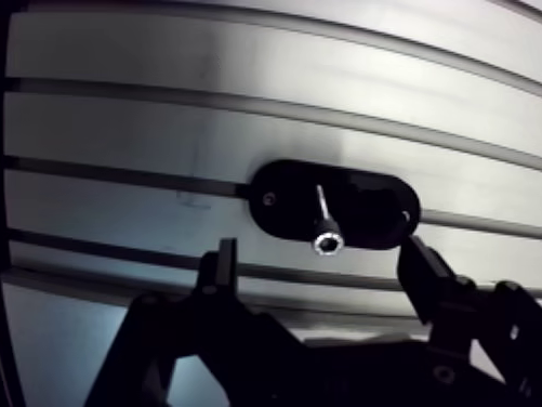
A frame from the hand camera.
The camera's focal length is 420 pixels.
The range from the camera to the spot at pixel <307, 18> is 21.5 cm.
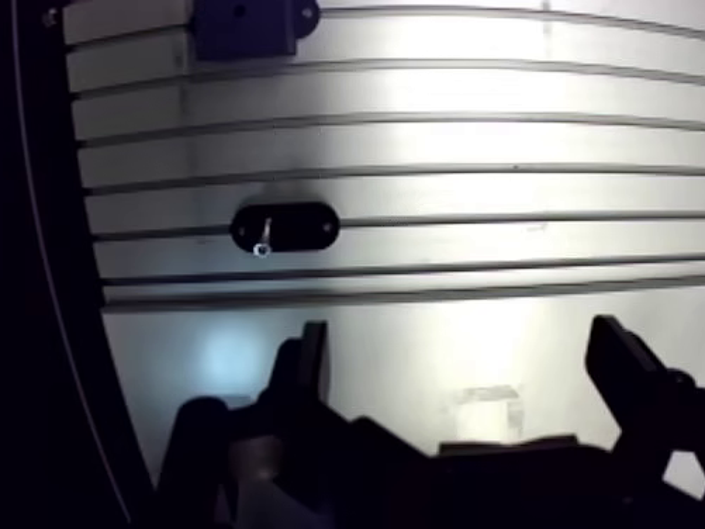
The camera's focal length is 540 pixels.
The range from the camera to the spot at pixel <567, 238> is 52.1 cm.
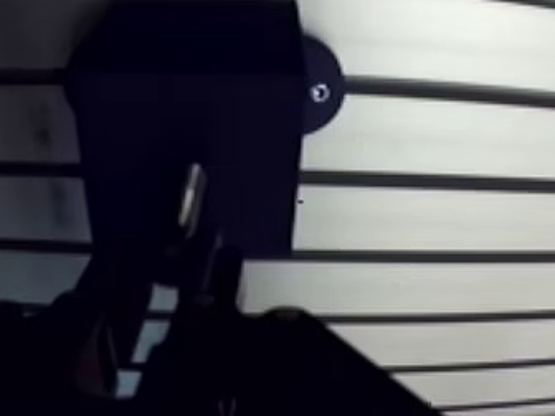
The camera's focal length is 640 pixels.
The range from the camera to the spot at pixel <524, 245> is 33.2 cm.
